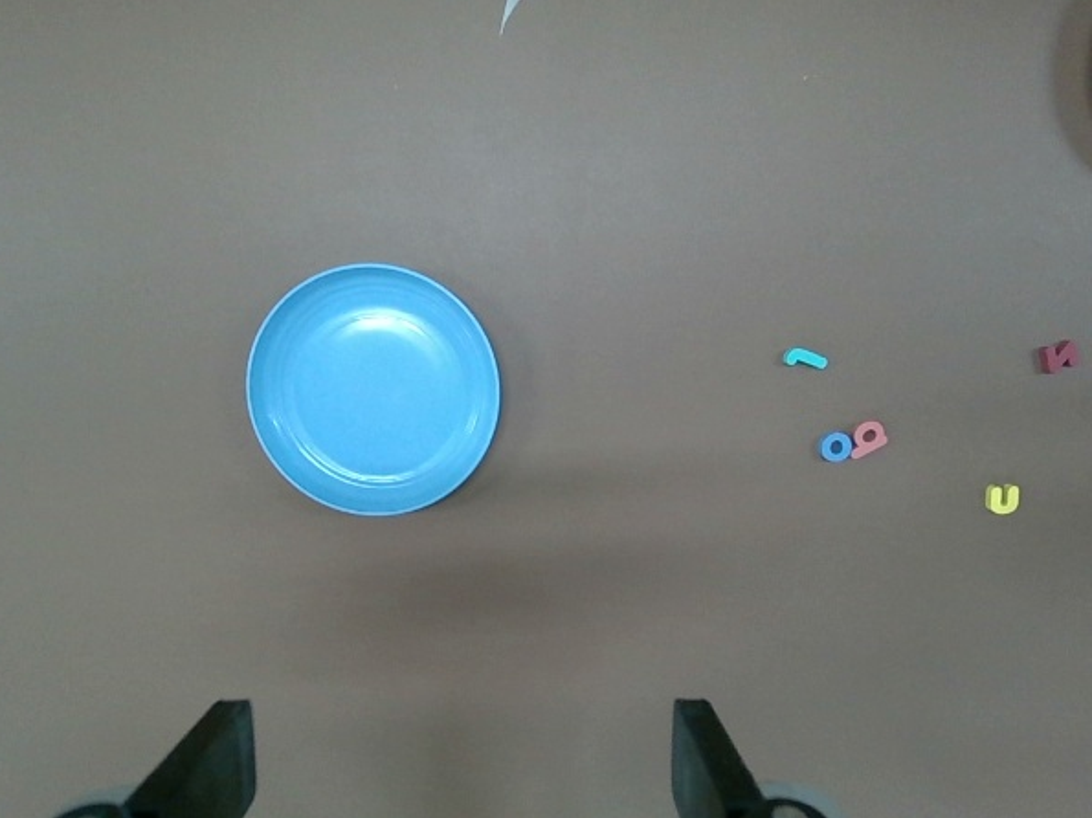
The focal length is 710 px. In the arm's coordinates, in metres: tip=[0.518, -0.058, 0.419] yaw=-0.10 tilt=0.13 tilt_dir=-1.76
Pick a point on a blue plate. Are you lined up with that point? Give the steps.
Blue plate: pixel (371, 365)
Going straight down, the gripper lands at: (503, 409)
Error right in the image: about -0.104 m
Error up in the image: about 0.038 m
Image right, in the arm's axes = (cos(yaw), sin(yaw)) = (cos(-0.10), sin(-0.10)) = (0.995, -0.100)
Image up, in the arm's axes = (-sin(yaw), cos(yaw)) = (0.100, 0.995)
Move = error right * image right + error up * image up = -0.104 * (0.995, -0.100) + 0.038 * (0.100, 0.995) = (-0.100, 0.048) m
Goal = tip + move = (0.518, -0.058) + (-0.100, 0.048) = (0.418, -0.010) m
Length of the move = sqrt((-0.100)^2 + 0.048^2) = 0.111 m
Lined up (within 0.02 m)? 0.111 >= 0.02, so no
